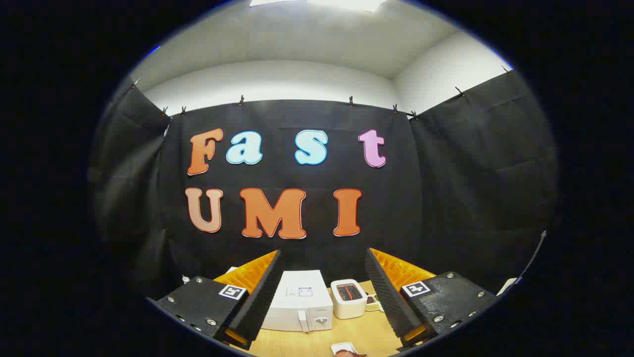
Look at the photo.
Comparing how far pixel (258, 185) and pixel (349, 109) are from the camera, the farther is pixel (349, 109).
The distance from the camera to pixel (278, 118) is 87.7 centimetres.
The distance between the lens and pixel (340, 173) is 86.2 centimetres.
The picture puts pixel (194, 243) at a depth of 72.7 centimetres.
